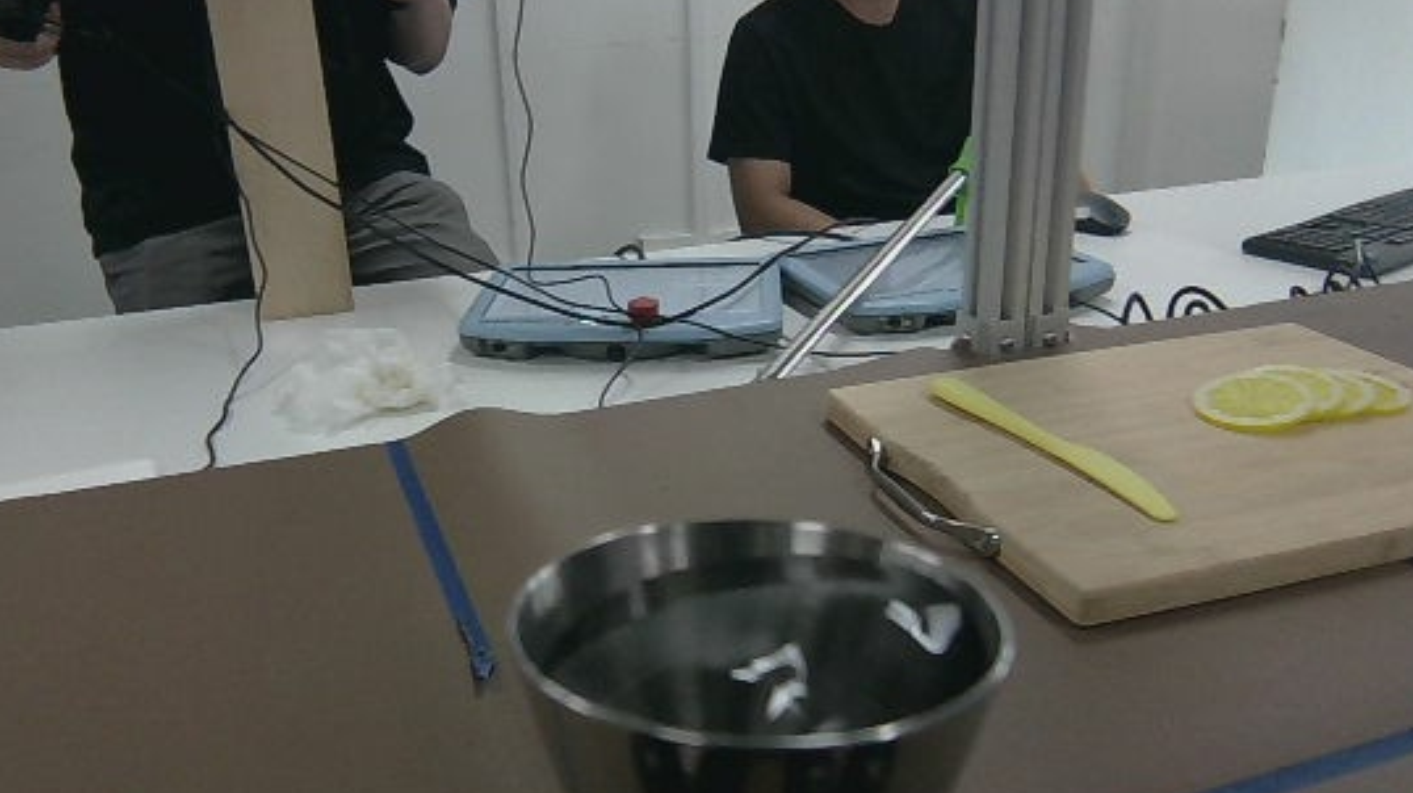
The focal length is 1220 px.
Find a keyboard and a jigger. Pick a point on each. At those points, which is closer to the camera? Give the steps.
Keyboard: pixel (1388, 232), depth ≈ 135.3 cm
Jigger: pixel (762, 691), depth ≈ 19.9 cm
Comparison: 19.9 < 135.3
Closer: jigger
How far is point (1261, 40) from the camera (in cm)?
240.4
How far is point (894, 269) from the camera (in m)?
1.24
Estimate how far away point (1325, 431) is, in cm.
61.8
